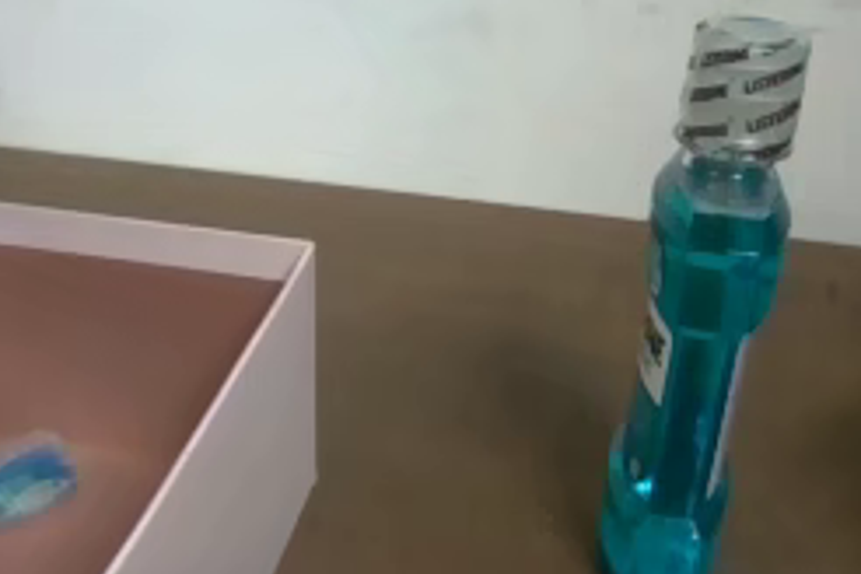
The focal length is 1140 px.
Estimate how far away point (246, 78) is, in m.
0.615
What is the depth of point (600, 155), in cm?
61.5
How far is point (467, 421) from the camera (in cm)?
44.2
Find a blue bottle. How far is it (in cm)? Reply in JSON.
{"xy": [715, 201], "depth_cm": 30.0}
